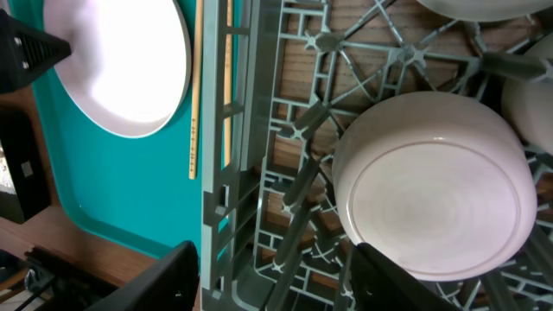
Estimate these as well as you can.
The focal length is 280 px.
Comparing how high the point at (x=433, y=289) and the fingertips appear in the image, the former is lower.
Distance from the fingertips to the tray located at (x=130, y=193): 34.6cm.
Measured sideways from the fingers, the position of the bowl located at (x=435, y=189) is 8.3cm to the right.
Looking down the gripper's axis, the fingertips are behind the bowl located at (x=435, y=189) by 5.2cm.
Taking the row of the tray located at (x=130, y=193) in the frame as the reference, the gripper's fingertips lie below it.
